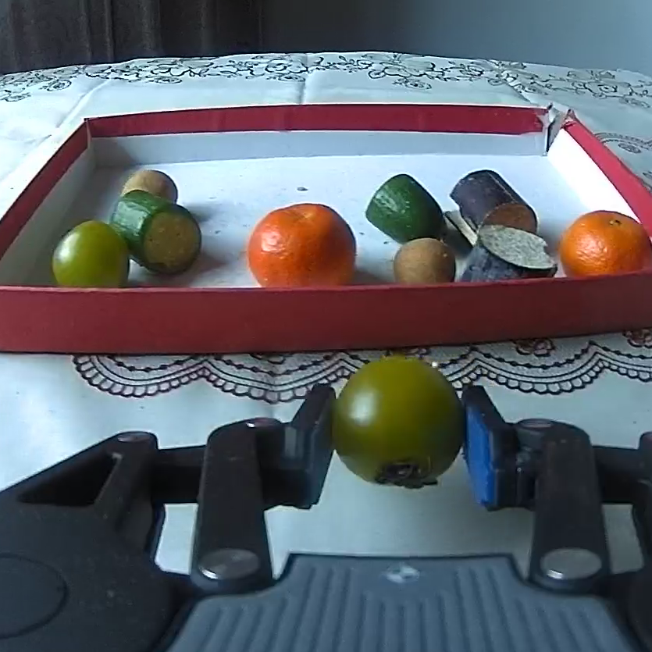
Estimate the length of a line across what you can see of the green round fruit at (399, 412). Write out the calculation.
Physical span ≈ 3.0 cm
Edges: (391, 484), (406, 357)
Span in the image = sqrt((406 - 391)^2 + (484 - 357)^2) = 128 px
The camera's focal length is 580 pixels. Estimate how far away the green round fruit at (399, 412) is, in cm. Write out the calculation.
Distance from the camera = focal length * physical span / span in the image = 580 * 3.0 / 128 = 13.6 cm
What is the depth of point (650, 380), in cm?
21.8
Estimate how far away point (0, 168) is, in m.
0.338
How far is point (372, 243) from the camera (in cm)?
28.7
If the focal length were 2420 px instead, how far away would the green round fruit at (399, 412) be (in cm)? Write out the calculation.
Distance from the camera = focal length * physical span / span in the image = 2420 * 3.0 / 128 = 56.7 cm
